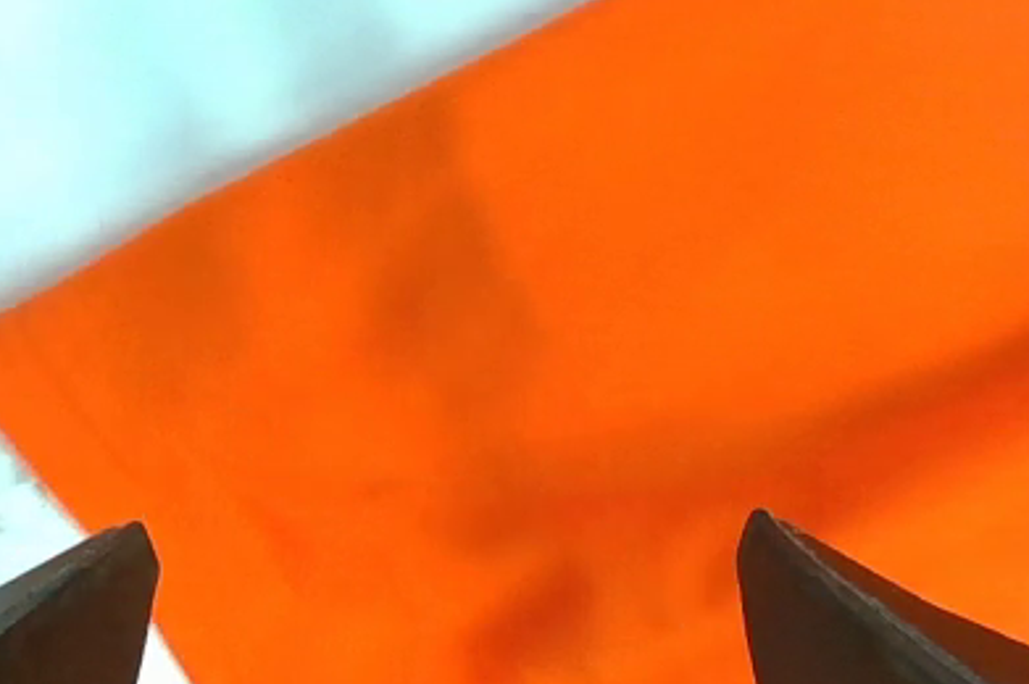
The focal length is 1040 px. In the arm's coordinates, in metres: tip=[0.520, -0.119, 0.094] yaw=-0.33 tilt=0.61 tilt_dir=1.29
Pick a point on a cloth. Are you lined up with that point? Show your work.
Cloth: pixel (867, 227)
Where the gripper would land if lowered straight down: (456, 418)
Offset right in the picture: about 0.082 m
Offset up in the picture: about 0.040 m
Picture right, in the arm's axes = (cos(yaw), sin(yaw)) = (cos(-0.33), sin(-0.33)) = (0.946, -0.324)
Picture up, in the arm's axes = (-sin(yaw), cos(yaw)) = (0.324, 0.946)
Move = offset right * picture right + offset up * picture up = 0.082 * (0.946, -0.324) + 0.040 * (0.324, 0.946) = (0.091, 0.011) m
Goal = tip + move = (0.520, -0.119) + (0.091, 0.011) = (0.611, -0.108) m
Length of the move = sqrt(0.091^2 + 0.011^2) = 0.092 m
Lined up (within 0.02 m)? 0.092 >= 0.02, so no
